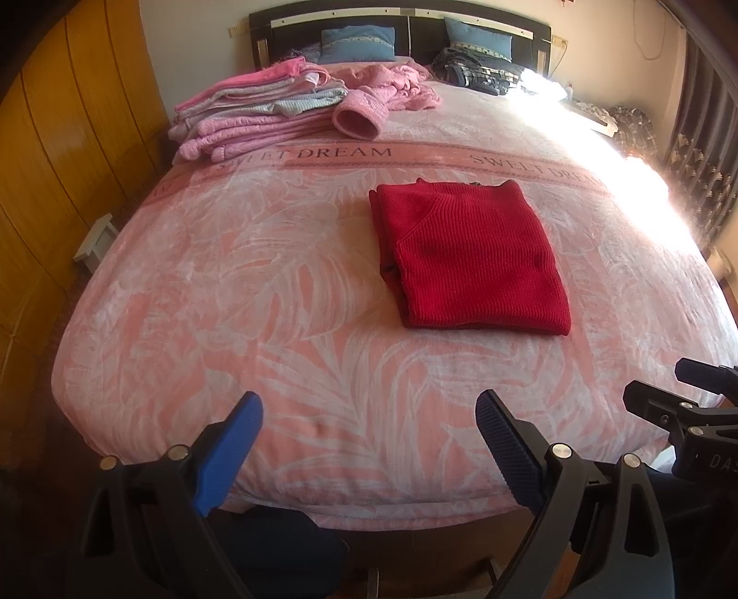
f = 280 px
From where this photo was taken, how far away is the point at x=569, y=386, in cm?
It's 25 cm away.
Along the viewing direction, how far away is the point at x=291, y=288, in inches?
Looks like 13 in.
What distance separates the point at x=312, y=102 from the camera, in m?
0.53 m or so.
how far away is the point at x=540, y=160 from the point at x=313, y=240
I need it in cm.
Approximately 61 cm.
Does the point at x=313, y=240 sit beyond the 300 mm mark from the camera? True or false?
true
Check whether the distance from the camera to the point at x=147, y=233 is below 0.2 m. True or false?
false
